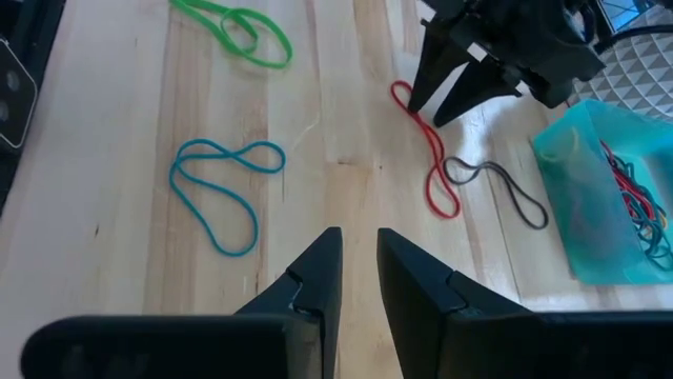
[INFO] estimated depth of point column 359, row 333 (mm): 230
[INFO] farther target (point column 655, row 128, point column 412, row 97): point column 655, row 128
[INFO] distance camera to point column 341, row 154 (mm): 280
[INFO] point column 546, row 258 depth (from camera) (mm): 331
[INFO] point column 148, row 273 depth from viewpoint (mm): 194
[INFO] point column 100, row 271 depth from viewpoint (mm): 186
